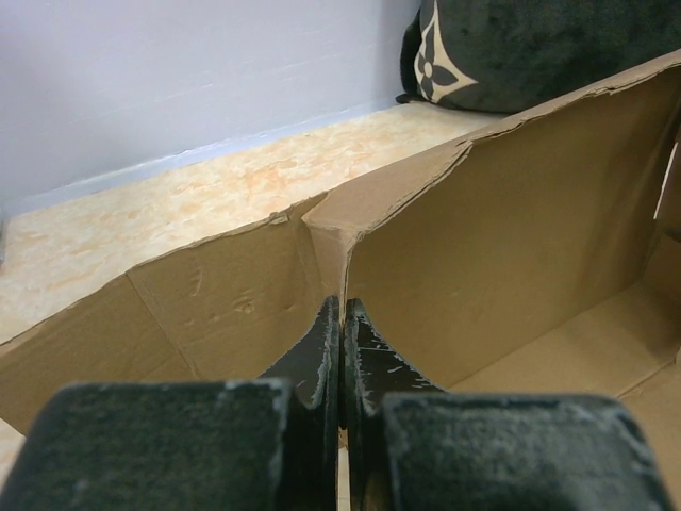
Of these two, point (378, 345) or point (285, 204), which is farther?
point (285, 204)

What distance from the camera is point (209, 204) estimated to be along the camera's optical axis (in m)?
0.509

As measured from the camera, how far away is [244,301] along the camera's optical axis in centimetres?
18.1

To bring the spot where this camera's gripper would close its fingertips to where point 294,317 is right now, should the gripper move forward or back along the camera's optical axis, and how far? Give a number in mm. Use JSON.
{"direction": "forward", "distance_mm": 46}

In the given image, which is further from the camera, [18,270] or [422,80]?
[422,80]

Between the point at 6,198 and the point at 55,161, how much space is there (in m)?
0.085

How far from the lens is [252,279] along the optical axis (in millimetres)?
177

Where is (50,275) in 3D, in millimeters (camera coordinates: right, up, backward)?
(-319, -20, -444)

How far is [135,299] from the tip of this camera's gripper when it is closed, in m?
0.082

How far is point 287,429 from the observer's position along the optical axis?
37 mm

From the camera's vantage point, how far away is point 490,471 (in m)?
0.030

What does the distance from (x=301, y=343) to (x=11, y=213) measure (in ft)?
2.088

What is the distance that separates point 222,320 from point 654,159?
0.896ft

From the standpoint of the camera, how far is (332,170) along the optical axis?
20.91 inches

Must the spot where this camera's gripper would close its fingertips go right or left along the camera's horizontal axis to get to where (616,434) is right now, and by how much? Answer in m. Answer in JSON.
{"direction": "right", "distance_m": 0.020}

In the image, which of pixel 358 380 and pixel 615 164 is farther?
pixel 615 164

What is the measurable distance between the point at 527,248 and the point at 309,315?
0.140 metres

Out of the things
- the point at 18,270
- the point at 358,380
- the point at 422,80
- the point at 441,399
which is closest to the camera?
the point at 441,399

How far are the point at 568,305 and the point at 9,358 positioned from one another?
0.319 metres

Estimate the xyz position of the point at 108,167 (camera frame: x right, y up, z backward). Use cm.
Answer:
(-34.3, 12.8, -59.4)

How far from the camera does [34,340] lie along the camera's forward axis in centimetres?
13.9

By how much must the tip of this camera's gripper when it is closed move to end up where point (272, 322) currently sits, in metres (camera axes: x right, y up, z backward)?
(-0.035, -0.011, -0.043)

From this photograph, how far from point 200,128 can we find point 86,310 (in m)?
0.519

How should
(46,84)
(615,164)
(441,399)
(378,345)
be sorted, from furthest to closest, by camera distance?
(46,84) > (615,164) > (378,345) > (441,399)

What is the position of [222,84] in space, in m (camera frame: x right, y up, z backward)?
(-0.173, 0.241, -0.580)

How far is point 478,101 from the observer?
0.561m

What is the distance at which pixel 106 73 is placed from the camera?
523 millimetres
